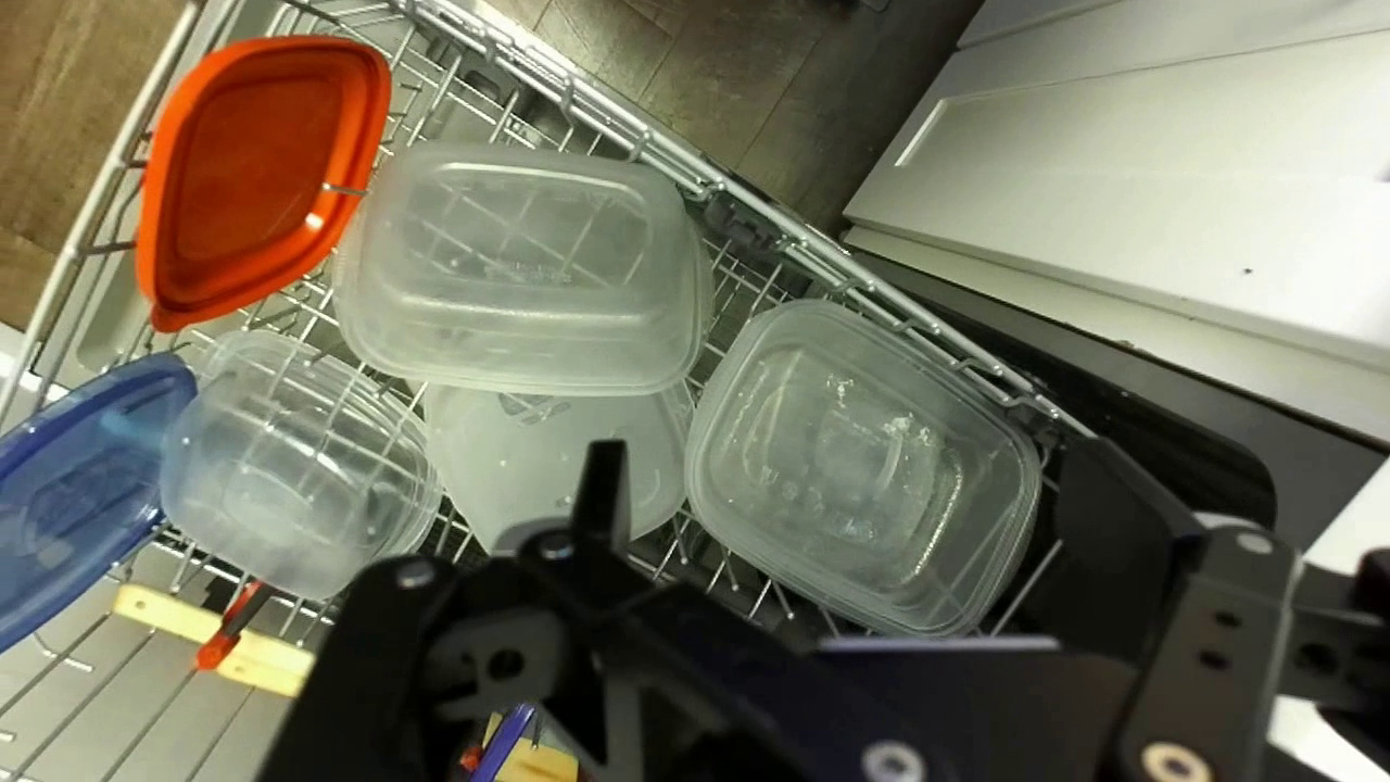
Question: Looking at the translucent container at 861,476, how wide is it? No need to be exact.
Answer: 16 centimetres

Question: Can you tell how far the blue lid at 79,454 is from the camera? No need to be exact.
Answer: 42 centimetres

Question: Checking: how far is the orange lid at 267,131 from my camera right now? No need to be exact.
Answer: 42 centimetres

